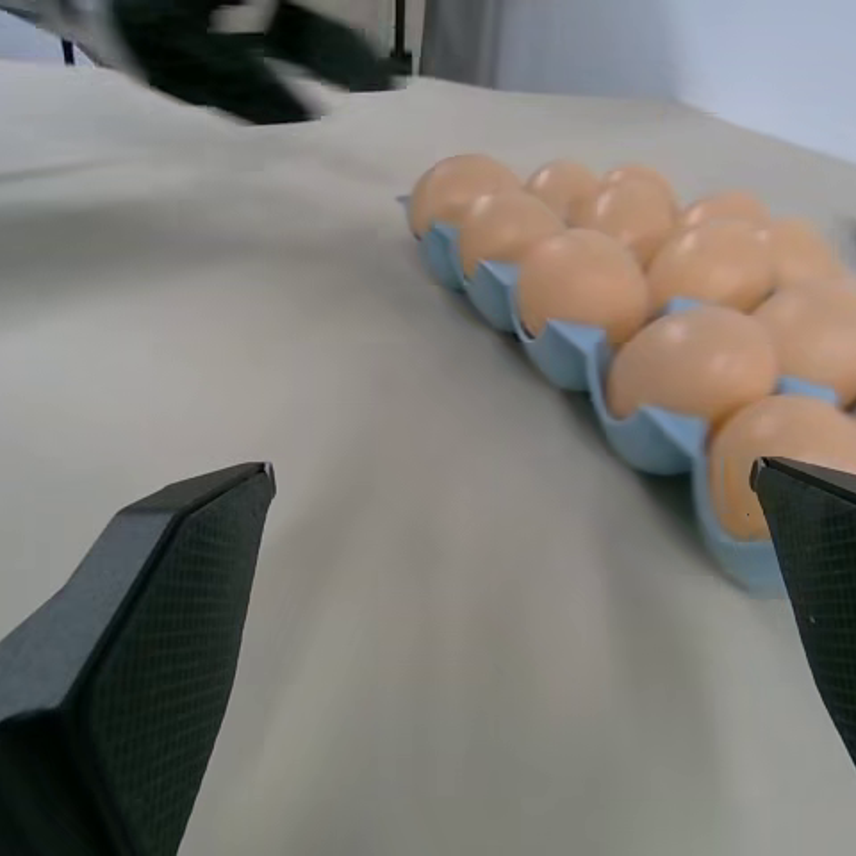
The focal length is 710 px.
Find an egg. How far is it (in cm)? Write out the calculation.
Position in the image: (582, 277)
Edges: (520, 278), (647, 293)
Size in the image = sqrt((647 - 520)^2 + (293 - 278)^2) = 128 px
Real size: about 4.2 cm
Distance from the camera = focal length * real size / size in the image = 710 * 4.2 / 128 = 23.3 cm
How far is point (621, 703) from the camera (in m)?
0.142
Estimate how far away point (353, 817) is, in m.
0.115
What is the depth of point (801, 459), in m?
0.163
